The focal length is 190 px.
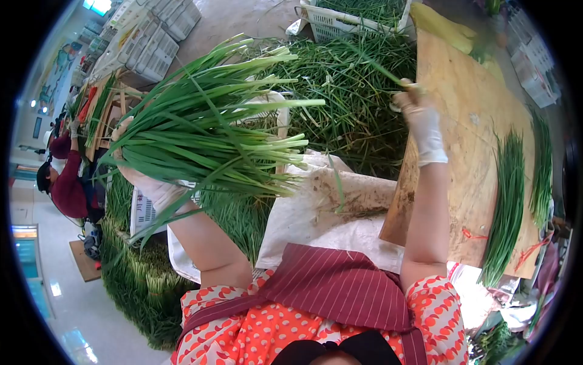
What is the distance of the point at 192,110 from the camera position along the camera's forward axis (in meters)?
0.207

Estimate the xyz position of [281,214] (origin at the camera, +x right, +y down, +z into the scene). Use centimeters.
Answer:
(-2.6, 7.1, 39.7)

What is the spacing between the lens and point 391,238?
31.4 centimetres

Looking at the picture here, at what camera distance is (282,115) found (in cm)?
51.2

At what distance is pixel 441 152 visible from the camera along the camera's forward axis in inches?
8.15

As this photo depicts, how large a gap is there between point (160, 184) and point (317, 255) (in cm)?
24.8

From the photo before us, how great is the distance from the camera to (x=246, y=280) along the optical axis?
257 millimetres

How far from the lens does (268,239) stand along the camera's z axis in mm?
390

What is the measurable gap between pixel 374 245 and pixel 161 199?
38.4 centimetres

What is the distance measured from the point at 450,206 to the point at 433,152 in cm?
17.8

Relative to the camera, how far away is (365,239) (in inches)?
13.97

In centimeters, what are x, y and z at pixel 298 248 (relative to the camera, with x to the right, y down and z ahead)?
(0.8, 10.5, 28.3)

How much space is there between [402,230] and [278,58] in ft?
1.182

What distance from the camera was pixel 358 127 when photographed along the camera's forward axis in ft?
1.771

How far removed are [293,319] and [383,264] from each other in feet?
0.713

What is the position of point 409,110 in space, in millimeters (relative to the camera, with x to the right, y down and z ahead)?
(182, -111, 235)

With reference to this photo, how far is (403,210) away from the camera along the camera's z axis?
12.35 inches
